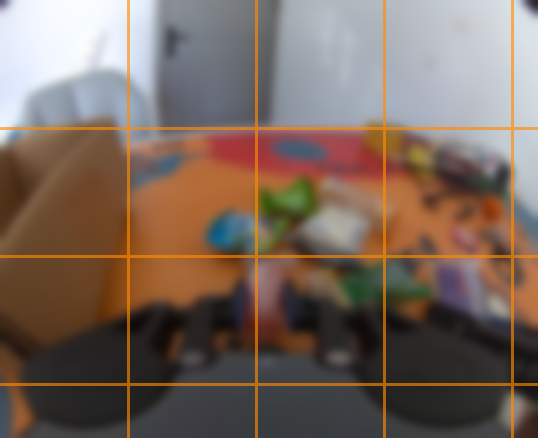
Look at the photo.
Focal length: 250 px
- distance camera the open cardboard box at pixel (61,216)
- 98 mm
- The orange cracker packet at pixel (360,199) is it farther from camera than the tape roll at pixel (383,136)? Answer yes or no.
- No
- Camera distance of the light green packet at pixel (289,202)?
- 211 mm
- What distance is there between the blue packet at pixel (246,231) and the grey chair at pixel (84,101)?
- 820 mm
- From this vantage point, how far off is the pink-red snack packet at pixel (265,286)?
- 139 mm
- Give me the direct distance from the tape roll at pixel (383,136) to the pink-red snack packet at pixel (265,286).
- 392 mm
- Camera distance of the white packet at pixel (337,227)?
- 184 mm
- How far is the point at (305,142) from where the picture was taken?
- 418 mm
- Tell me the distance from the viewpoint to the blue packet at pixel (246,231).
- 182 mm
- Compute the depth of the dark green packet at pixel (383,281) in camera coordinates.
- 144 mm
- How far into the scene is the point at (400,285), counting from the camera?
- 141 mm
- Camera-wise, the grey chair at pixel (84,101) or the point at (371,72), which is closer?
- The grey chair at pixel (84,101)
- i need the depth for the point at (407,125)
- 725 mm
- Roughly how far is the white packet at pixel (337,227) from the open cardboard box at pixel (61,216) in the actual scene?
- 182 mm
